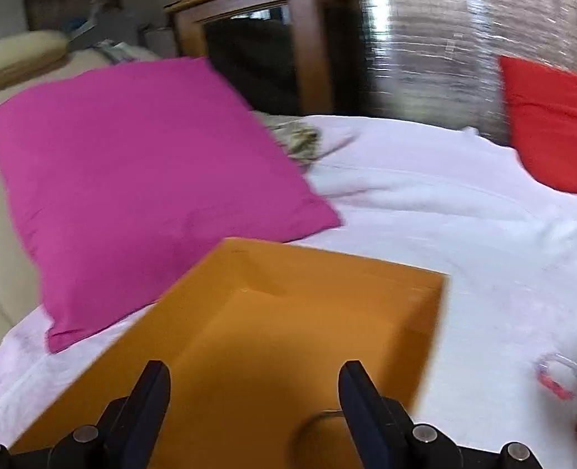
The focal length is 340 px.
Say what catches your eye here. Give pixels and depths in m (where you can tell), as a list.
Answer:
- red pillow (572, 125)
- silver foil panel (447, 30): 0.743 m
- metal bangle (322, 457)
- wooden cabinet (252, 42): 0.800 m
- orange box (425, 326)
- magenta pillow (141, 181): 0.333 m

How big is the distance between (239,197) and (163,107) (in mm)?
158

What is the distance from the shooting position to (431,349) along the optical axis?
0.18 metres

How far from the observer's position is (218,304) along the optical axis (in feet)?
1.03

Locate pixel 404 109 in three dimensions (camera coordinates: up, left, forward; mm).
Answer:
(374, -346, 930)

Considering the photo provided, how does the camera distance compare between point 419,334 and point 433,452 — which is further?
point 419,334

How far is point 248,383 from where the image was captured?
23.8 centimetres

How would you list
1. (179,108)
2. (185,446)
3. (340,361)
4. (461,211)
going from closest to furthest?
(185,446)
(340,361)
(179,108)
(461,211)

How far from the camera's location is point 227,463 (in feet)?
0.58

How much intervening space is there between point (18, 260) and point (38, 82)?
1.359ft

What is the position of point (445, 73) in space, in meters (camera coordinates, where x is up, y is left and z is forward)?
(0.460, -0.445, 0.815)

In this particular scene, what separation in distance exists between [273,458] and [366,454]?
0.434 feet

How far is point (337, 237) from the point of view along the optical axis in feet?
1.41

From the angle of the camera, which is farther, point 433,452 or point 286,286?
point 286,286

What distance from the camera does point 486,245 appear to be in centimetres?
37.7

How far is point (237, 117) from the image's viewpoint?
45.3cm

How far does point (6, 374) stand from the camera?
254 mm

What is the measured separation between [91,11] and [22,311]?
431.2cm
